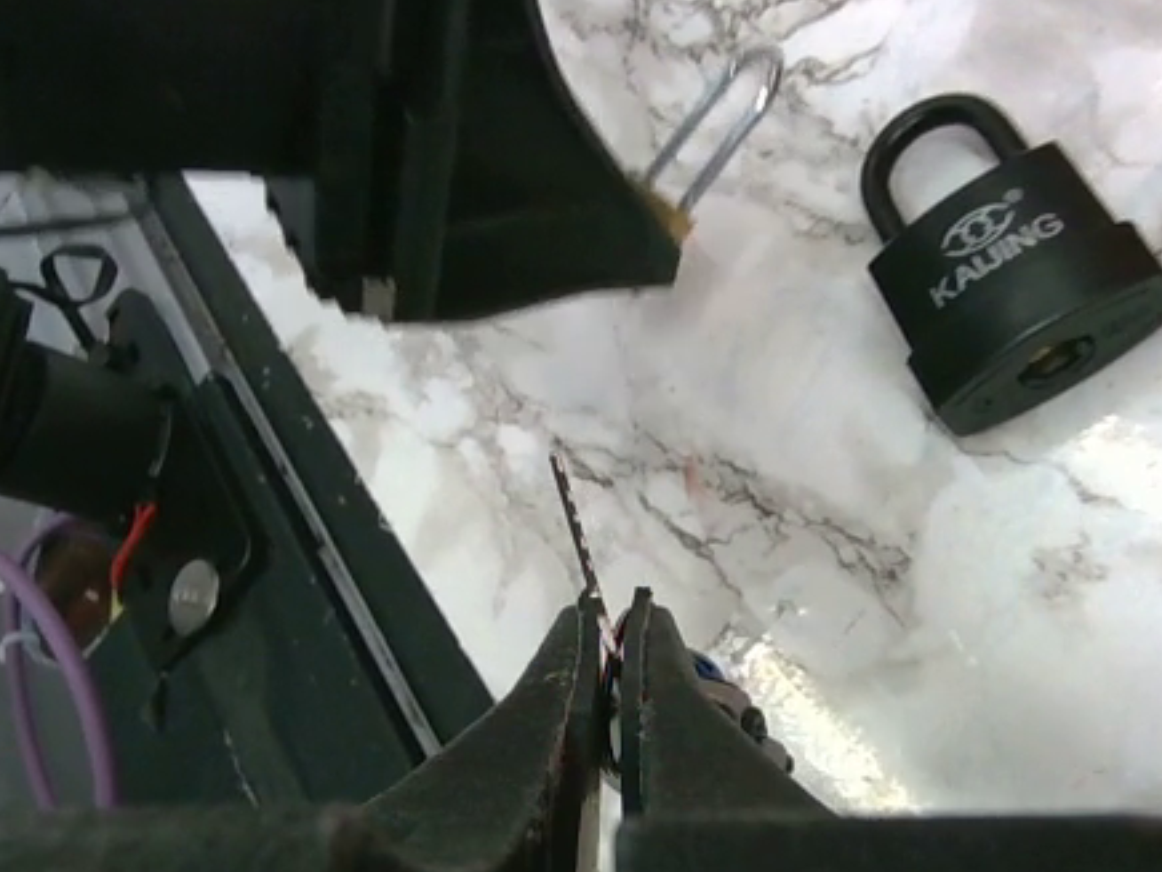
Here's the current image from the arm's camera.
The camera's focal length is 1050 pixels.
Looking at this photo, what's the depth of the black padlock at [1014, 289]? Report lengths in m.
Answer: About 0.23 m.
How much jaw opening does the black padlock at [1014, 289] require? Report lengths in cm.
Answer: About 5 cm.
